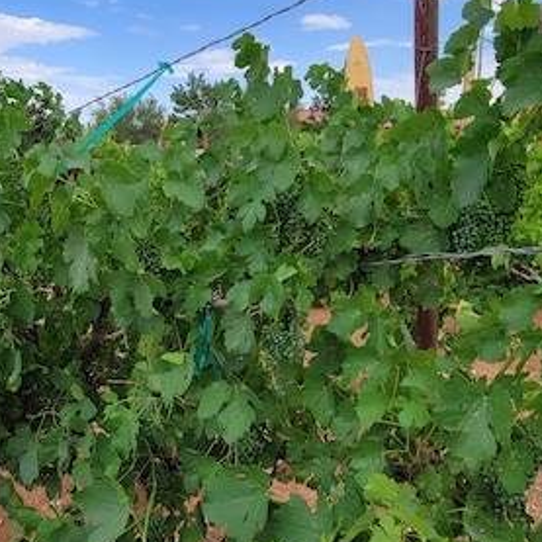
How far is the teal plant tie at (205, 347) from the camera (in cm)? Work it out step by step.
Edges: (209, 307), (215, 379)
Actual span: about 17.5 cm
Span in pixels = sqrt((215 - 209)^2 + (379 - 307)^2) = 72 px
Focal length: about 600 px
Depth = focal length * actual span / span in pixels = 600 * 17.5 / 72 = 145.8 cm
